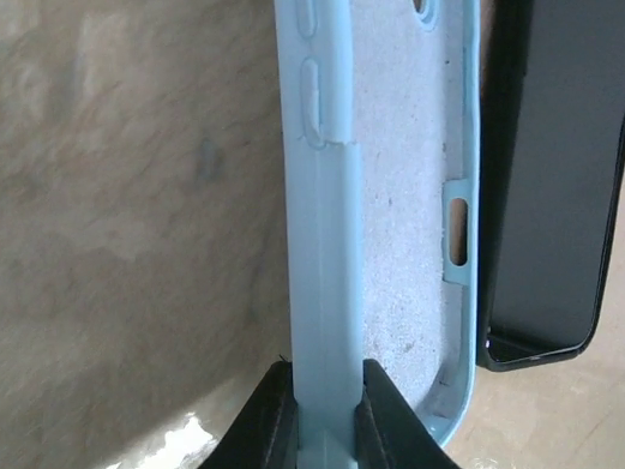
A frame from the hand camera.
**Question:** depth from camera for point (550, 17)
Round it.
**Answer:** 0.14 m

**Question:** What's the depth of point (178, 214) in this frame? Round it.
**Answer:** 0.09 m

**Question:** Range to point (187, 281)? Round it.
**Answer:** 0.09 m

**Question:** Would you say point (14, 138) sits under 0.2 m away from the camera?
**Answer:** yes

